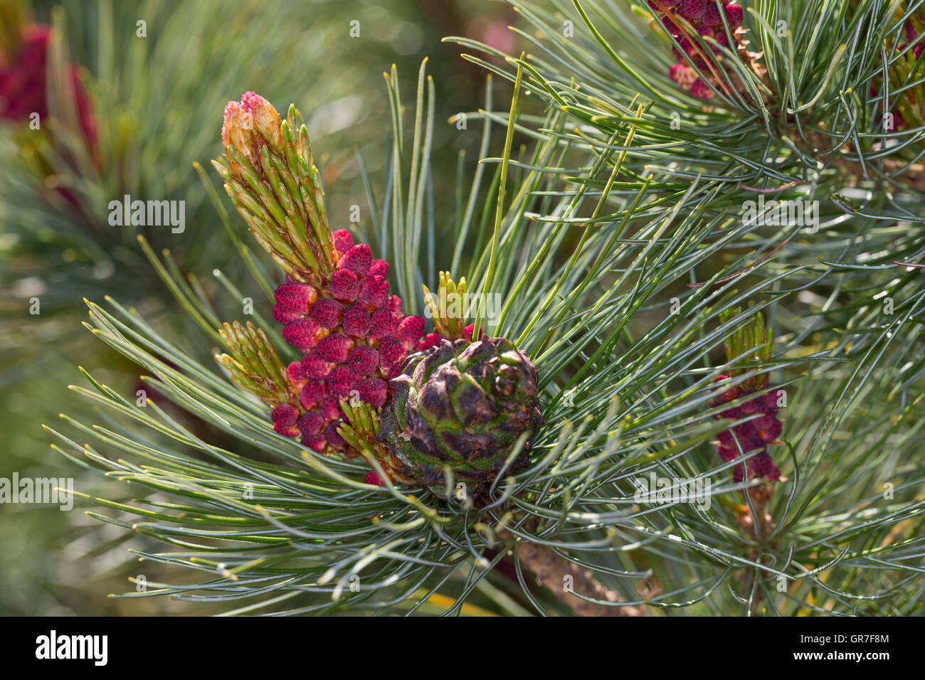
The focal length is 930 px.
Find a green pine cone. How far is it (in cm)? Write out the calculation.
Location: (462, 412)
Opposite edges: (403, 462), (528, 359)
Size in pixels = √((528 - 403)² + (462 - 359)²) = 162 px
True size ≈ 4.3 cm
Distance = focal length × true size / size in pixels = 930 × 4.3 / 162 = 24.7 cm
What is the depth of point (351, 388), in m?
0.26
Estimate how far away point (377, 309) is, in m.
0.27
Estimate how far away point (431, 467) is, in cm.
24.8
